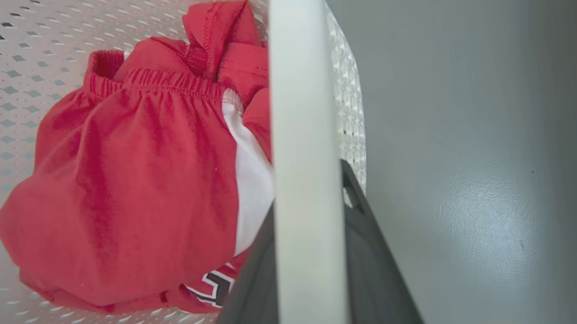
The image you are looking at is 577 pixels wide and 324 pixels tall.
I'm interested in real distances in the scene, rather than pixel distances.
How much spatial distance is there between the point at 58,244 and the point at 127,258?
0.111ft

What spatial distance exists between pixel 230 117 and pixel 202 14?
5.5 centimetres

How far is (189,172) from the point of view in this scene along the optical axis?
0.478ft

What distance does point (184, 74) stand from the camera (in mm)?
158

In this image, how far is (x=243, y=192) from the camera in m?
0.15

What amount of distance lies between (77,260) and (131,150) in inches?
2.19

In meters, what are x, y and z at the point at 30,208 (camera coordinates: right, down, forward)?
(-0.124, 0.022, 0.154)

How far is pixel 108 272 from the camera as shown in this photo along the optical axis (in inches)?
5.81

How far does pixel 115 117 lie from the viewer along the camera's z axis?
154 mm

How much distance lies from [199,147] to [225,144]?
0.48 inches

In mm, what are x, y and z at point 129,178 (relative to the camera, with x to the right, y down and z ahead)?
(-74, 7, 150)

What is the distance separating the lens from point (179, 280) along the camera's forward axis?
0.509ft

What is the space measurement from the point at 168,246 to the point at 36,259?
6.5cm

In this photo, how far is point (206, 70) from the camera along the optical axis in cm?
16.4

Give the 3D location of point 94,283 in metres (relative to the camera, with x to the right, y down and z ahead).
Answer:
(-0.088, 0.056, 0.148)

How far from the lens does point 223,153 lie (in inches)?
6.00

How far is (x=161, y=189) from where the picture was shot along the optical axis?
0.482 feet

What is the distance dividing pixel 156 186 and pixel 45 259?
0.06 m
